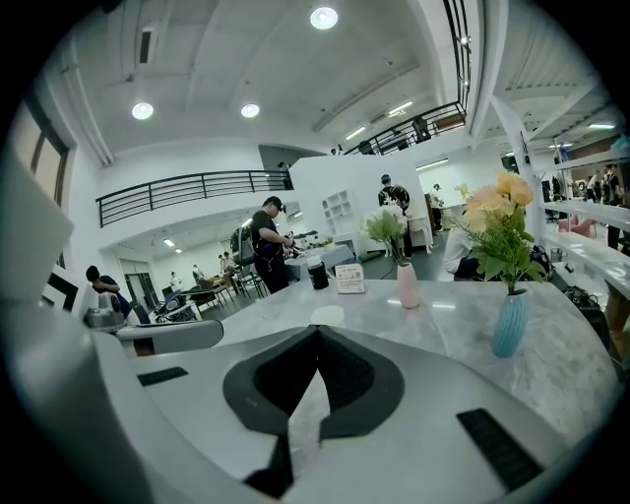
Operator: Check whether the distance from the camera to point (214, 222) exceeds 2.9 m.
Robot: Yes
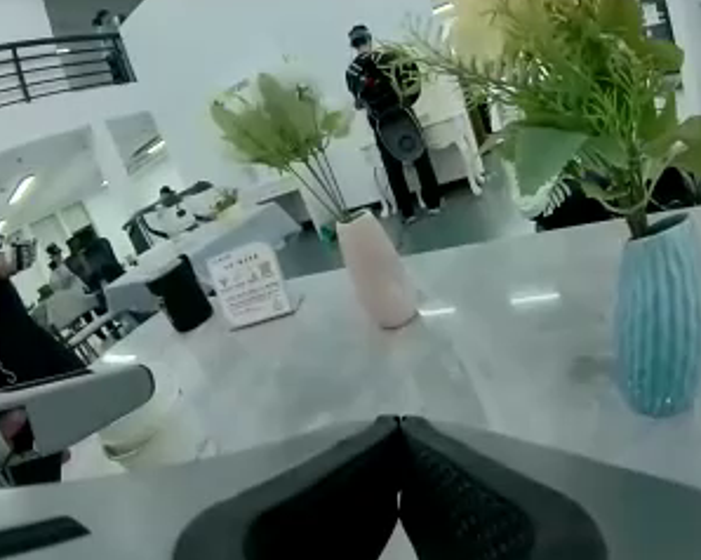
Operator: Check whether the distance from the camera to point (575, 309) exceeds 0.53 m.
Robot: No
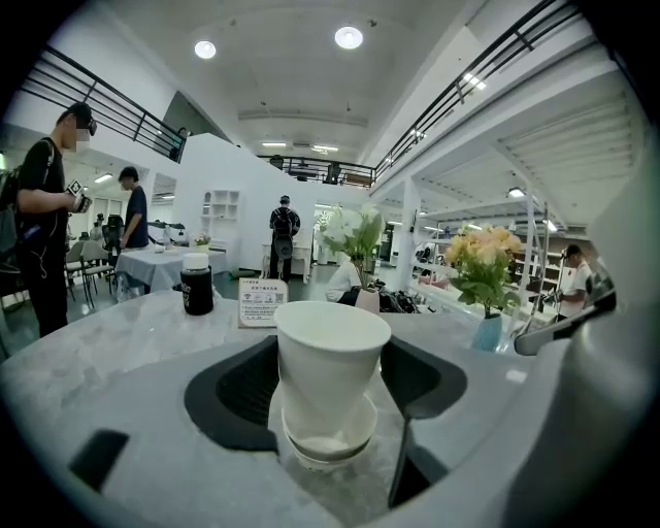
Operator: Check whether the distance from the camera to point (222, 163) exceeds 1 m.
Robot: Yes
